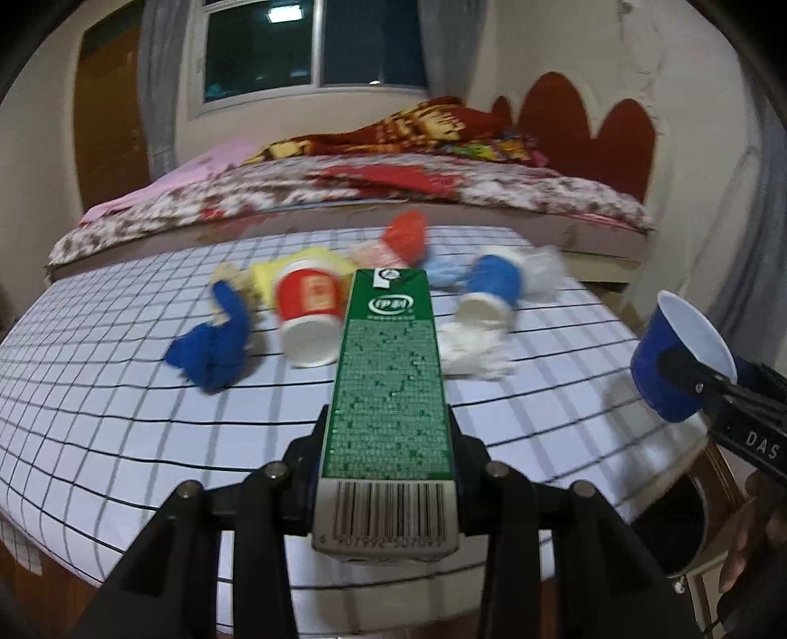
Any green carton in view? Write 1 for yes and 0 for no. 1
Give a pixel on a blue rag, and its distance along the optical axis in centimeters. (217, 344), 20.9 cm
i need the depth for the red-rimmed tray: Not in this picture.
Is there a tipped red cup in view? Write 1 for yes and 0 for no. 1
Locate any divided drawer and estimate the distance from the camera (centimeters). Divided drawer not found.
